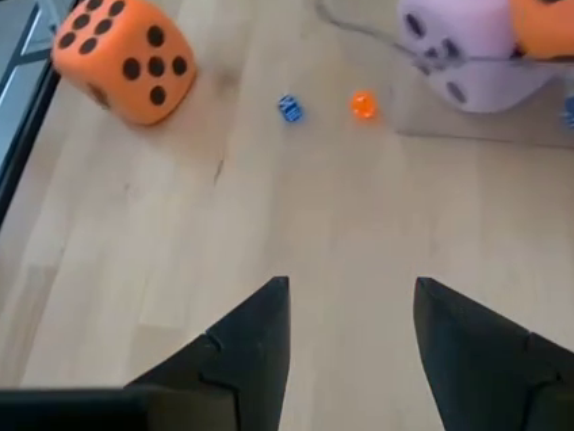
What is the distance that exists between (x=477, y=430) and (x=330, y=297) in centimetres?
20.6

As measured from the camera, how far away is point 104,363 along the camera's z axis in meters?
0.321

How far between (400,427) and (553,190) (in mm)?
162

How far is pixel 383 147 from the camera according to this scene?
1.000ft

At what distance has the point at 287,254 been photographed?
0.986 ft

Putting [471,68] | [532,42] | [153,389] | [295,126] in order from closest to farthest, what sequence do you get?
[153,389] < [532,42] < [471,68] < [295,126]

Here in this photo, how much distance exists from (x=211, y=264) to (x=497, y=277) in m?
0.190

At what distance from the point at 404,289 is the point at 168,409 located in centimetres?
23.8

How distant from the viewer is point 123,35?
0.339 meters

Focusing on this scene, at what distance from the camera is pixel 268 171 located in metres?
0.333

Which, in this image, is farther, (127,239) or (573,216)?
(127,239)

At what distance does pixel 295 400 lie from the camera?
26.2 cm

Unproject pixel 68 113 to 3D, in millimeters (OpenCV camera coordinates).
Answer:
(-220, -103, 460)

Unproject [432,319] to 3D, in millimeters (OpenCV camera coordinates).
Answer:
(31, 22, 91)

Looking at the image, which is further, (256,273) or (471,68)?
(256,273)

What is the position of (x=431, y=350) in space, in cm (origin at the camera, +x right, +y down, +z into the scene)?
(3.1, 2.9, 9.1)

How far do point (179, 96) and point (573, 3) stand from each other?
0.302 metres

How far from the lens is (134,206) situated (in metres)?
0.372

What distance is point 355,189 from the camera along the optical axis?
300mm

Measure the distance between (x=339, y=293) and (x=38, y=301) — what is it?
256 mm

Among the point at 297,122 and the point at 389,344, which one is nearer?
the point at 389,344

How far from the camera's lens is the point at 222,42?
0.411m

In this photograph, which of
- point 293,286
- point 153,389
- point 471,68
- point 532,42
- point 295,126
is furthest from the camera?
point 295,126
